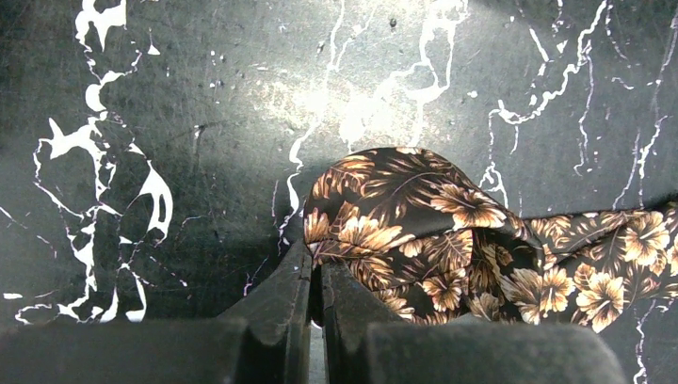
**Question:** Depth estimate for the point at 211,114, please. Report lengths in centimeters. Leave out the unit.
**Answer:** 16.2

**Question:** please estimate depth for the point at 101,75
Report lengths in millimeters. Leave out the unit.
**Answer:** 151

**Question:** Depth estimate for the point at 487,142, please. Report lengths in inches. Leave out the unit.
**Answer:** 7.7

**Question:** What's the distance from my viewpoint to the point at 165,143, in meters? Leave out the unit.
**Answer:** 0.159

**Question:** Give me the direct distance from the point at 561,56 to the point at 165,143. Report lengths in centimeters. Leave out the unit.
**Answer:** 18.6

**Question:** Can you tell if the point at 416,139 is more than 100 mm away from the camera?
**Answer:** yep

